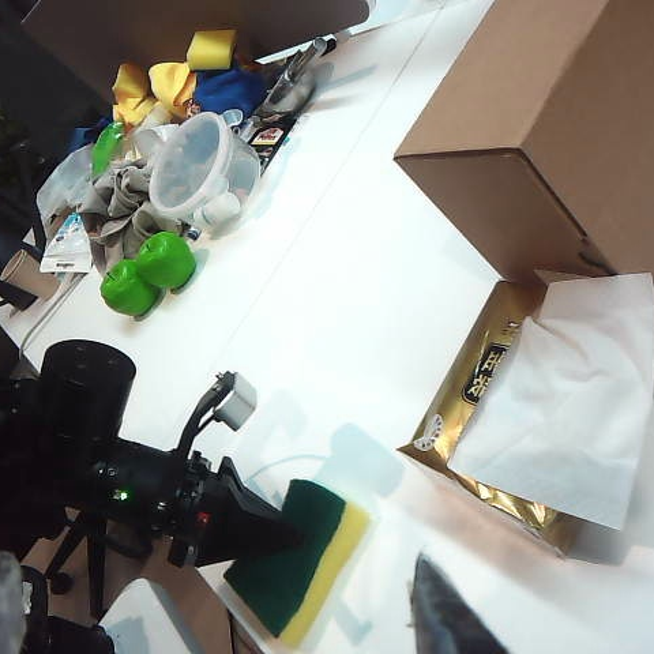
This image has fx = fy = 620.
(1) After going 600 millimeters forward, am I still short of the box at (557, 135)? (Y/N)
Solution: N
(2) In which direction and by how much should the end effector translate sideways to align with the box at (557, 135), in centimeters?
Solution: right 13.3 centimeters
